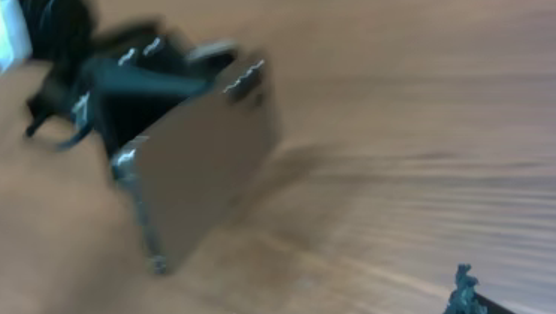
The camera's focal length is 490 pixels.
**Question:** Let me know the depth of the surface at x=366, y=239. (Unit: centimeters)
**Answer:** Roughly 43.7 centimetres from the viewpoint.

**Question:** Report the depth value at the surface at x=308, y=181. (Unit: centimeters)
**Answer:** Looks like 50.4 centimetres.

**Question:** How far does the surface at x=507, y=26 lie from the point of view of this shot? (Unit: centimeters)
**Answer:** Estimated at 51.8 centimetres.

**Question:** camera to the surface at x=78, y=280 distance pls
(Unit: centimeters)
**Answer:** 56.1 centimetres, roughly.

